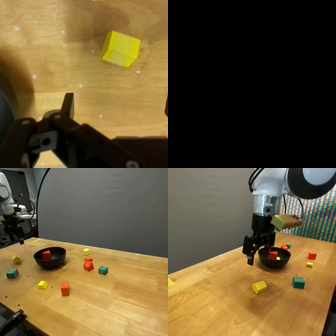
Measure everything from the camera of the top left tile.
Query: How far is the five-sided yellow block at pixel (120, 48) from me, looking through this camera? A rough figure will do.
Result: Around 0.22m
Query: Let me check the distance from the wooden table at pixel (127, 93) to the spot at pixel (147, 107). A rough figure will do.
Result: Around 0.05m
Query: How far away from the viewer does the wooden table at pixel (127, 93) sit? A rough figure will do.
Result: Around 0.29m
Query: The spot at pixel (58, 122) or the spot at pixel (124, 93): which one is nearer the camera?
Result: The spot at pixel (58, 122)
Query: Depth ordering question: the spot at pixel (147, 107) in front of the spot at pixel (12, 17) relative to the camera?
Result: Nope
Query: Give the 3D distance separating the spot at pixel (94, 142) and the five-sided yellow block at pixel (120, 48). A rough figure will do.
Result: Around 0.16m
